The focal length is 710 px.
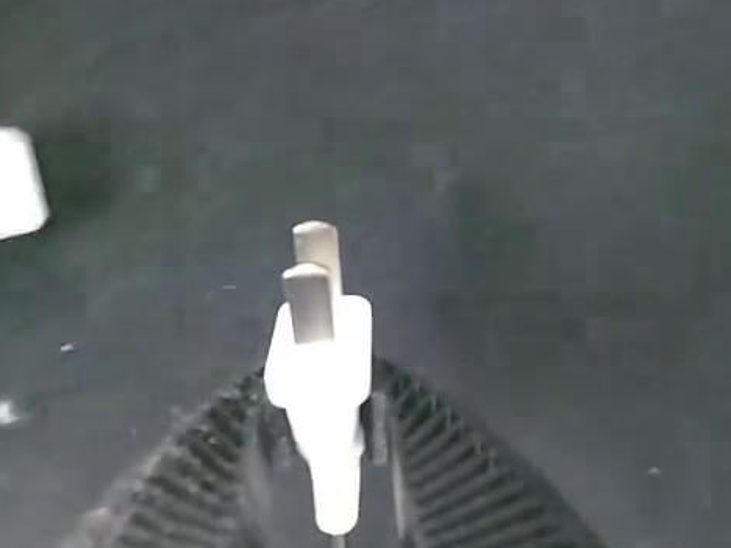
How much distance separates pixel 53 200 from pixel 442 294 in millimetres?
91

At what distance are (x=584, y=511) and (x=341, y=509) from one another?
0.091m

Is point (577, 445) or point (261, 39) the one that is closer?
point (261, 39)

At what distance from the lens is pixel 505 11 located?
15.8cm

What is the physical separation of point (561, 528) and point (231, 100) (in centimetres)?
11.2

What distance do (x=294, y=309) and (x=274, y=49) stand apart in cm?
6.9

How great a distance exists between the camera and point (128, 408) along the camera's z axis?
17.0 cm

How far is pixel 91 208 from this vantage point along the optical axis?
159 mm

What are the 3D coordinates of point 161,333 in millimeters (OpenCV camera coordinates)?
(-48, 14, 166)

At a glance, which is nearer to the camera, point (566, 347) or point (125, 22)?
point (125, 22)

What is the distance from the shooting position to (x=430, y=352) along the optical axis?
0.174m

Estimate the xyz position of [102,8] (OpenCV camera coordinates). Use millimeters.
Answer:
(-55, -55, 150)

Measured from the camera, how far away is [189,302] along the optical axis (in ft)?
0.543

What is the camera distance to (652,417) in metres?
0.184

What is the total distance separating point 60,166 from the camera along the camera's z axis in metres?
0.156

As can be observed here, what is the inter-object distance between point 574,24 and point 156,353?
12.2 cm

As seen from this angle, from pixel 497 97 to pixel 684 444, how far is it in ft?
0.341

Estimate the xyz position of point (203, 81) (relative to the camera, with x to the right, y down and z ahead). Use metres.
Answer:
(-0.035, -0.042, 0.155)

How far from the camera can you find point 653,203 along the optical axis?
172 millimetres

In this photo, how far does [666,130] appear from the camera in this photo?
0.168 meters

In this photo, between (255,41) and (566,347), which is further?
(566,347)
